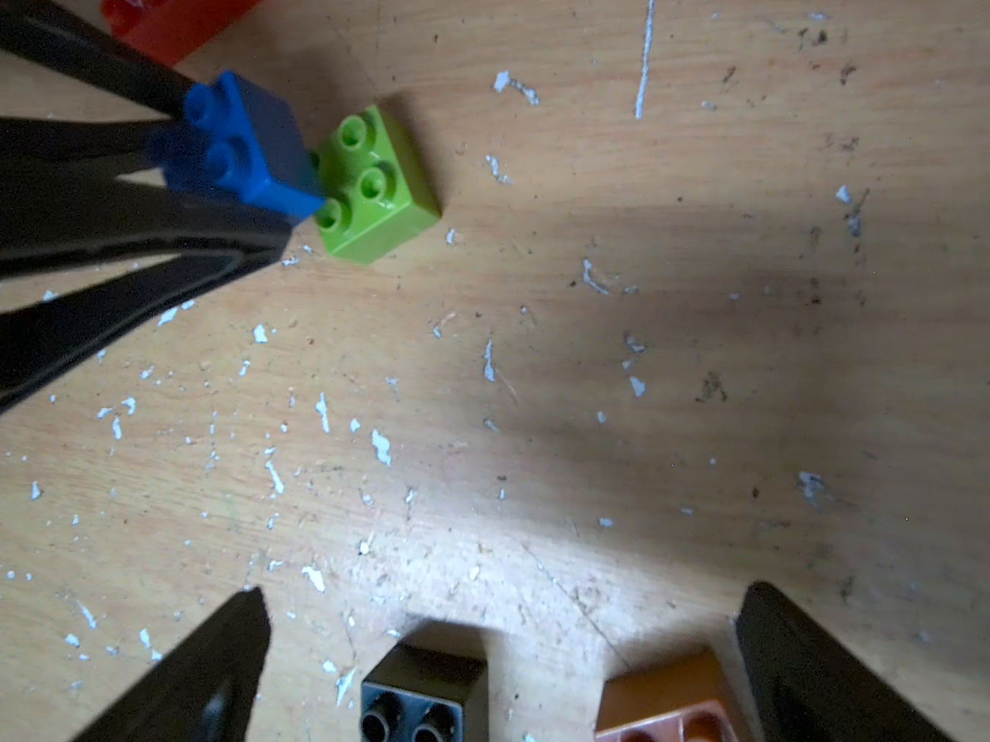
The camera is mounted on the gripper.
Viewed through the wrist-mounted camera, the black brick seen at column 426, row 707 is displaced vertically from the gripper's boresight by 5 centimetres down.
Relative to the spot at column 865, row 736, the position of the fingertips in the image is higher.
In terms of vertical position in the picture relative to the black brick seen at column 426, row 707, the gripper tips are further up.
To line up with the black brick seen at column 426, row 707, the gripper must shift left.
